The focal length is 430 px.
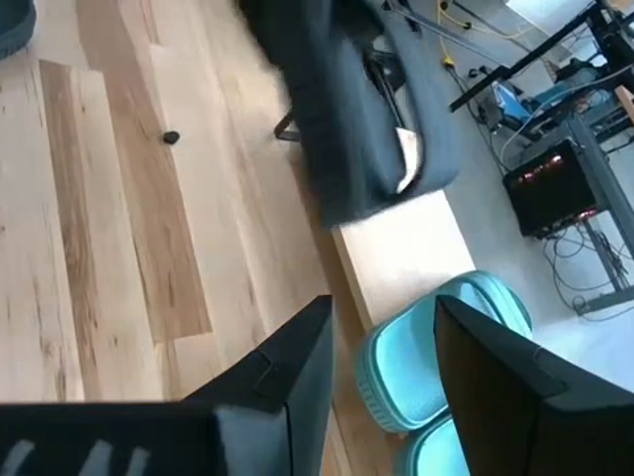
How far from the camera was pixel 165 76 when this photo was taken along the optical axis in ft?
1.331

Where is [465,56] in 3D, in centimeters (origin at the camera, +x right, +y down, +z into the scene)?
(129.1, -157.5, 361.3)

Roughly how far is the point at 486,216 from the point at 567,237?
0.894 meters

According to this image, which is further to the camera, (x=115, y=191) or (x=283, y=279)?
(x=283, y=279)

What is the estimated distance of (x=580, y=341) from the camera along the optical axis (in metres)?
2.630

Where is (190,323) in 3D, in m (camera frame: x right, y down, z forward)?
(-0.092, 0.063, 0.321)

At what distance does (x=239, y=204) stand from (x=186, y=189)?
0.048 m

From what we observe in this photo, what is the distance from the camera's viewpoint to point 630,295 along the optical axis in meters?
2.685

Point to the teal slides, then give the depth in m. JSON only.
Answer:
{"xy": [410, 360], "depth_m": 0.322}

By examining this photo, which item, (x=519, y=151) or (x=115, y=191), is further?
(x=519, y=151)

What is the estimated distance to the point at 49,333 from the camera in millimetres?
269

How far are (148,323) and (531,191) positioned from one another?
117.54 inches

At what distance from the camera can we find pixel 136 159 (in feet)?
1.155

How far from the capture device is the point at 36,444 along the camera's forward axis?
3.8 centimetres

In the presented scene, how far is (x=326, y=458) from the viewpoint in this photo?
0.337 meters

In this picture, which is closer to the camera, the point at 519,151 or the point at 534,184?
the point at 534,184

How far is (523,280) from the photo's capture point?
2.524 m

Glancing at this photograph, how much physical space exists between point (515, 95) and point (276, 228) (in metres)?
3.672
